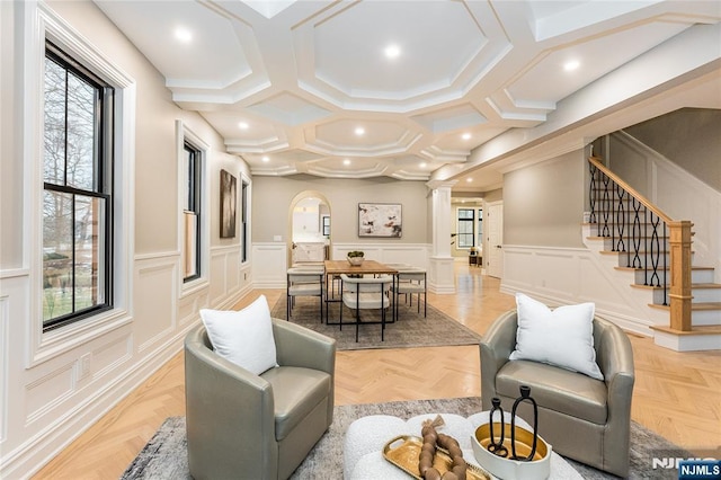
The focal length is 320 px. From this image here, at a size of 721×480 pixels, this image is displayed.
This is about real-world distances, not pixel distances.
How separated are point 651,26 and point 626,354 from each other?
243 cm

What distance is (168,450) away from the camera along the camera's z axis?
5.93ft

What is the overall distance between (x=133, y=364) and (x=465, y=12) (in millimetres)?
3708

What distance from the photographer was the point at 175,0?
212 cm

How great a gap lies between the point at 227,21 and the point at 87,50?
3.00 ft

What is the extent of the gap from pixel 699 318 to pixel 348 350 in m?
3.99

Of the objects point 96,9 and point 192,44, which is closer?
point 96,9

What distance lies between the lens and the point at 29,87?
1629 millimetres

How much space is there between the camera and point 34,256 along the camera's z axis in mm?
1674

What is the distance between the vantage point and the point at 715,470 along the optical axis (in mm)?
1495

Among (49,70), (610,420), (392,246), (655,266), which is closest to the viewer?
(610,420)

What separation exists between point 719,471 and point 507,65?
2907 millimetres

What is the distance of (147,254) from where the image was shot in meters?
2.81

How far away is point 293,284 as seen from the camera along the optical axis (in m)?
4.68

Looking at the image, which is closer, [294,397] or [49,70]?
[294,397]

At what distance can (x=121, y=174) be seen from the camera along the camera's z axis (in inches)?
97.0

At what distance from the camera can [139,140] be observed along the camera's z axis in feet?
8.82

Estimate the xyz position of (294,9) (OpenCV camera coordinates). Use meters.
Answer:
(-0.43, -1.50, 2.09)

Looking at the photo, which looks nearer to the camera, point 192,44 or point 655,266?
point 192,44

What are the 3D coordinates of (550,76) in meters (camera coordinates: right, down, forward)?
(1.84, -1.59, 3.11)

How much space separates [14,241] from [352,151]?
188 inches

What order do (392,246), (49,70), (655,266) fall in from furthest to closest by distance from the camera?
1. (392,246)
2. (655,266)
3. (49,70)

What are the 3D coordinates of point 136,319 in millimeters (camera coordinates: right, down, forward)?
(-1869, 664, 2684)
